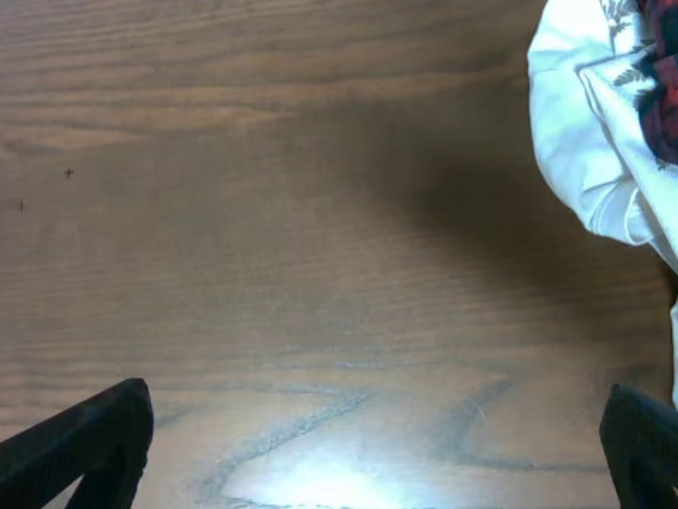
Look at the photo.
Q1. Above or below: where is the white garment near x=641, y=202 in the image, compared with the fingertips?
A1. The white garment near x=641, y=202 appears above the fingertips in the image.

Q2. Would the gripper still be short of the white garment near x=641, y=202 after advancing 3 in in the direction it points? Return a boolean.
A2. true

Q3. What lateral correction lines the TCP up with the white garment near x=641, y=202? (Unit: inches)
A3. Lining my fingers up with the white garment near x=641, y=202 takes a sideways move of 5.6 in to the right.

